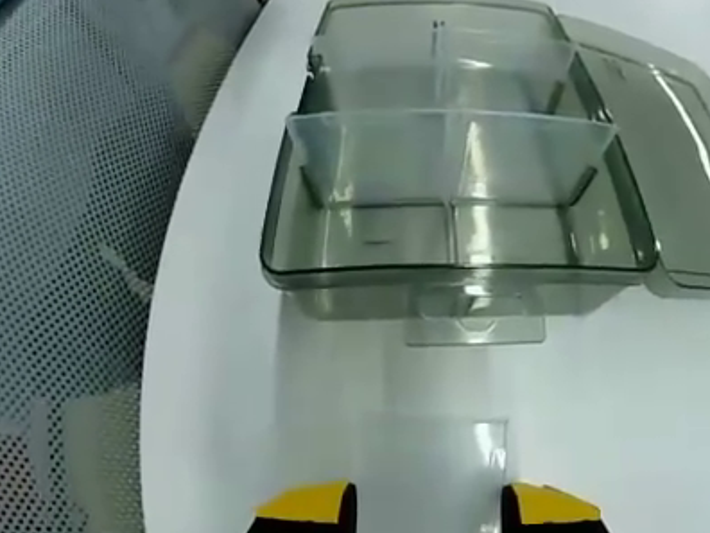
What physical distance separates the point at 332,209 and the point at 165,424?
0.376 ft

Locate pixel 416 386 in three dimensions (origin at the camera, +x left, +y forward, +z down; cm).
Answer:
(-2.1, 12.6, 4.2)

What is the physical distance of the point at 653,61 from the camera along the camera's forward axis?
15.1cm

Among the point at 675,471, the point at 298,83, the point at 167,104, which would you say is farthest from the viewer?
the point at 167,104

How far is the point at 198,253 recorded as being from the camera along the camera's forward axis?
165mm

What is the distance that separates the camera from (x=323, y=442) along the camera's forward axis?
0.404 ft

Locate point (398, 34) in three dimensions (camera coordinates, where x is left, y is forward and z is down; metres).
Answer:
(-0.017, 0.181, -0.129)

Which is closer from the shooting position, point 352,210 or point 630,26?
point 352,210

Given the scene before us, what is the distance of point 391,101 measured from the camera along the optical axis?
0.610ft

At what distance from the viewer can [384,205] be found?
158 millimetres

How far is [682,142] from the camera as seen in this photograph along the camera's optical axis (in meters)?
0.127

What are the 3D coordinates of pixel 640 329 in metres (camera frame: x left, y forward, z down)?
(-0.114, 0.119, 0.022)

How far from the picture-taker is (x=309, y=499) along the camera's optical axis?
0.081 meters

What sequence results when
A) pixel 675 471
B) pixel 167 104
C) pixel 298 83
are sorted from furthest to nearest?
pixel 167 104, pixel 298 83, pixel 675 471

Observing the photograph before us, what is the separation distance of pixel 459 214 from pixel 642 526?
5.85 inches

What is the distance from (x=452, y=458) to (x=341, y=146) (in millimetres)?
114

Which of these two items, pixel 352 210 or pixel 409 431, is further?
pixel 352 210

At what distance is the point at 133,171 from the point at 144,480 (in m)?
0.179

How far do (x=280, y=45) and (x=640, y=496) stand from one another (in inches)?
12.66

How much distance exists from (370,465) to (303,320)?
0.059m

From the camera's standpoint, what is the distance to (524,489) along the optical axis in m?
0.086

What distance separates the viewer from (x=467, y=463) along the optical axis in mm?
112

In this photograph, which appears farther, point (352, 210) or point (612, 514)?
point (352, 210)
